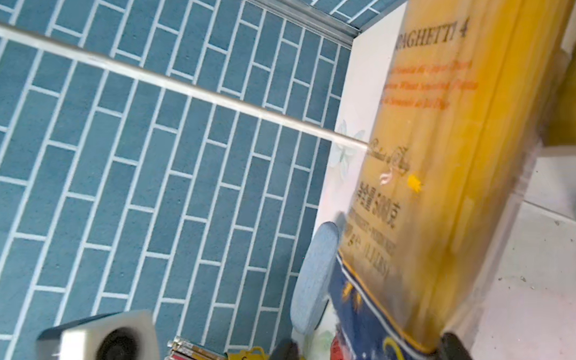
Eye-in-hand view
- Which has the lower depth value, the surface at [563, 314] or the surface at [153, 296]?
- The surface at [563, 314].
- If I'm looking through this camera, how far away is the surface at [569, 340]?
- 8.5 inches.
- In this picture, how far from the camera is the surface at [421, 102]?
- 4.5 inches.
